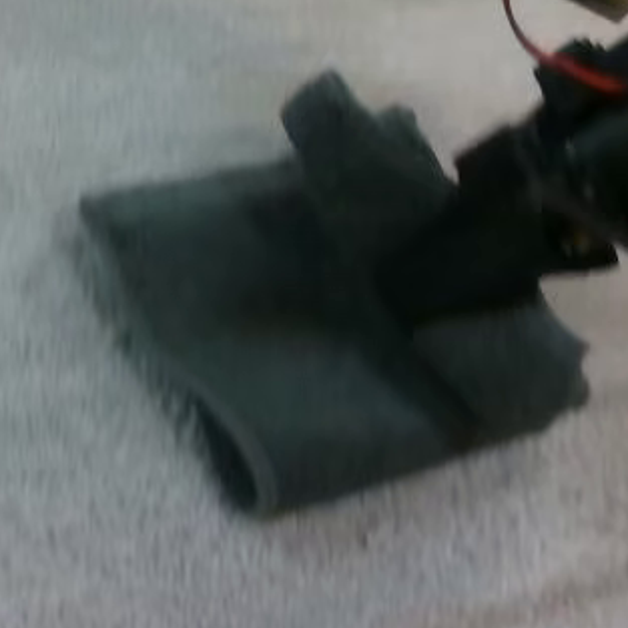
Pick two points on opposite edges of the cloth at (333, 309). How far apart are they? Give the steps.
Physical size ≈ 12.9 cm
Edges: (242, 168), (432, 463)
Size in pixels = √((432 - 242)² + (463 - 168)²) = 351 px
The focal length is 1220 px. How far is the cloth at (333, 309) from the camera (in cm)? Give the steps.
Distance from the camera = focal length × physical size / size in pixels = 1220 × 12.9 / 351 = 44.8 cm
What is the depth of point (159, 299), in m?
0.40
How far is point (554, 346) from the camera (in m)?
0.43
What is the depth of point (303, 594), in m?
0.37
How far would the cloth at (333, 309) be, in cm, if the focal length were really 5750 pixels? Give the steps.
Distance from the camera = focal length × physical size / size in pixels = 5750 × 12.9 / 351 = 211.3 cm
